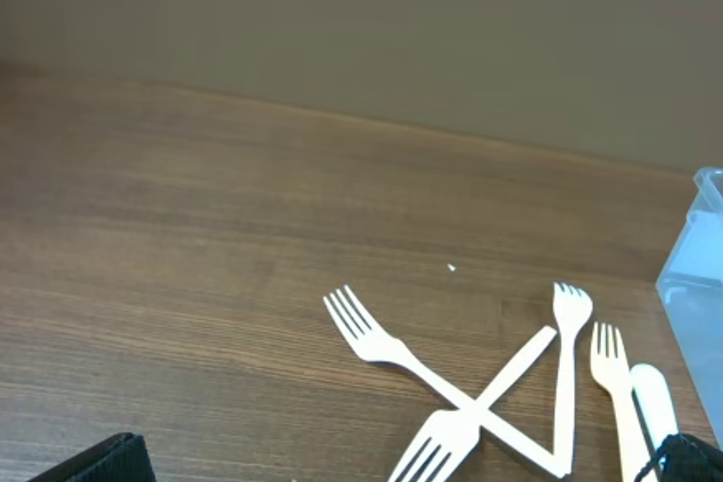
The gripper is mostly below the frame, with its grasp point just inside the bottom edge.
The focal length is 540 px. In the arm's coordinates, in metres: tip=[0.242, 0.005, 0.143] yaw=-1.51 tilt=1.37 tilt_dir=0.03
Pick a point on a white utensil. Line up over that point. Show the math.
White utensil: at (611, 373)
Spot straight below the gripper: below the image
Gap right in the image ~ 0.155 m
Gap up in the image ~ 0.173 m
Image right, in the arm's axes = (cos(yaw), sin(yaw)) = (cos(-1.51), sin(-1.51)) = (0.061, -0.998)
Image up, in the arm's axes = (-sin(yaw), cos(yaw)) = (0.998, 0.061)
Move = gap right * image right + gap up * image up = 0.155 * (0.061, -0.998) + 0.173 * (0.998, 0.061) = (0.182, -0.144) m
Goal = tip + move = (0.242, 0.005) + (0.182, -0.144) = (0.424, -0.139) m
Distance to move = sqrt(0.182**2 + (-0.144)**2) = 0.232 m
Lined up before the move (within 0.02 m)? 0.232 >= 0.02, so no
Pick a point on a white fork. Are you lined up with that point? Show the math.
White fork: at (377, 345)
Spot straight below the gripper: below the image
Gap right in the image ~ 0.006 m
Gap up in the image ~ 0.176 m
Image right, in the arm's axes = (cos(yaw), sin(yaw)) = (cos(-1.51), sin(-1.51)) = (0.061, -0.998)
Image up, in the arm's axes = (-sin(yaw), cos(yaw)) = (0.998, 0.061)
Move = gap right * image right + gap up * image up = 0.006 * (0.061, -0.998) + 0.176 * (0.998, 0.061) = (0.176, 0.005) m
Goal = tip + move = (0.242, 0.005) + (0.176, 0.005) = (0.418, 0.010) m
Distance to move = sqrt(0.176**2 + 0.005**2) = 0.176 m
Lined up (within 0.02 m)? 0.176 >= 0.02, so no
